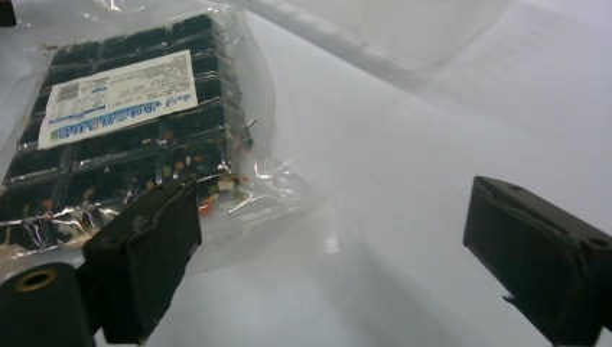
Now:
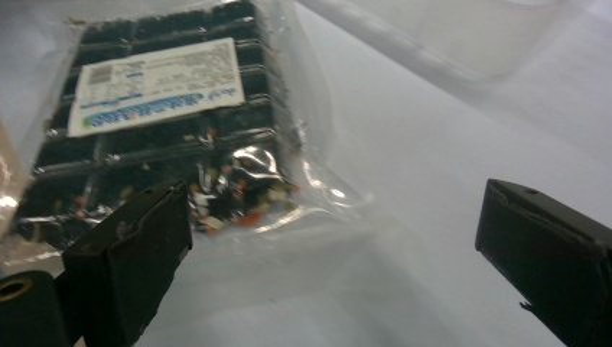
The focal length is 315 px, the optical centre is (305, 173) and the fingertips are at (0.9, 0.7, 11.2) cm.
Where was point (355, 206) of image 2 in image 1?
[299, 190]
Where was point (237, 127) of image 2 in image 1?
[191, 129]
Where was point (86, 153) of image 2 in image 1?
[54, 162]
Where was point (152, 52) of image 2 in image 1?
[116, 69]
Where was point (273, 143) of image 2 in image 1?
[223, 140]
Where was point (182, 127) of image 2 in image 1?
[141, 133]
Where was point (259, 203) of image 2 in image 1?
[209, 193]
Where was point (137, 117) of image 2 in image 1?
[101, 127]
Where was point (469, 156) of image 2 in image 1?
[408, 139]
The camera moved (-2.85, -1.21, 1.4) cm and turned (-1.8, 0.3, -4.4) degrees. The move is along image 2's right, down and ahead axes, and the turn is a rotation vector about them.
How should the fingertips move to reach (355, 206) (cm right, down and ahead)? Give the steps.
In image 1: (299, 190)
Lens distortion: small
Without the rotation = (299, 190) rotated by (1.8, -0.3, 4.4) degrees = (296, 180)
Shift in x = 296 - 355 = -59 px
Pixels from centre = 296 - 305 = -9 px
Depth = (focal length · move right - pixels from centre · move ahead) / shift = (315 · (-2.85) - (-9) · 1.4) / (-59) = (-897.75 - (-12.6)) / (-59) = -885.15 / (-59) = 15.0 cm
Right of the camera = (x - centre x) · depth / focal length = (355 - 305) · 15.0 / 315 = 2.4 cm
Down from the camera = (y - centre y) · depth / focal length = (206 - 173) · 15.0 / 315 = 1.6 cm
Offset = (right, down, depth) - fingertips = (2.4, 1.6, 15.0) - (0.9, 0.7, 11.2) = (1.5, 0.9, 3.8) cm
Between the fingers? no
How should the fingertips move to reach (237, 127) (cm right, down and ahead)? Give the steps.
In image 1: (191, 129)
Lens distortion: small
Without the rotation = (191, 129) rotated by (1.8, -0.3, 4.4) degrees = (193, 110)
Shift in x = 193 - 237 = -44 px
Pixels from centre = 193 - 305 = -112 px
Depth = (focal length · move right - pixels from centre · move ahead) / shift = (315 · (-2.85) - (-112) · 1.4) / (-44) = (-897.75 - (-156.8)) / (-44) = -740.95 / (-44) = 16.8 cm
Right of the camera = (x - centre x) · depth / focal length = (237 - 305) · 16.8 / 315 = -3.6 cm
Down from the camera = (y - centre y) · depth / focal length = (127 - 173) · 16.8 / 315 = -2.5 cm
Offset = (right, down, depth) - fingertips = (-3.6, -2.5, 16.8) - (0.9, 0.7, 11.2) = (-4.5, -3.2, 5.6) cm
Between the fingers? no
